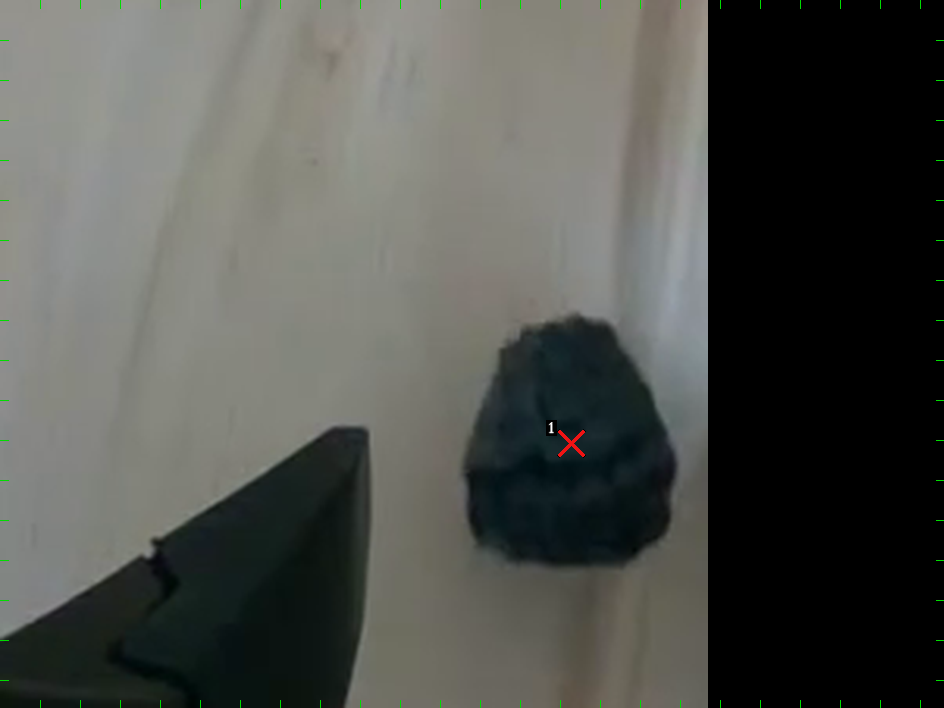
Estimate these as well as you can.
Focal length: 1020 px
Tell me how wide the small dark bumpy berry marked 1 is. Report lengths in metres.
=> 0.023 m
